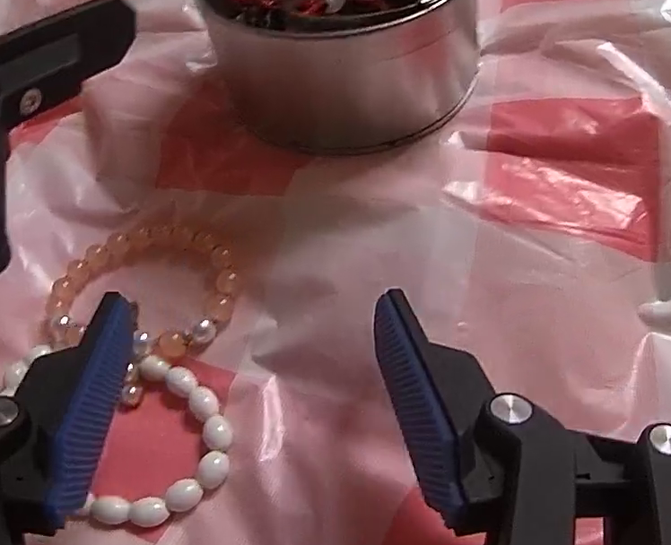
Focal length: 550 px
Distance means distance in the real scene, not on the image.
distance between point (405, 324) and point (199, 294)	7.5 centimetres.
point (268, 159) camera range	17.7 centimetres.
point (345, 172) camera depth	16.7 centimetres.
point (56, 430) z-depth	7.5 centimetres.
closer one (point (199, 294), point (535, 428))	Point (535, 428).
point (405, 324) camera range	11.1 centimetres.
point (310, 169) camera distance	17.1 centimetres.
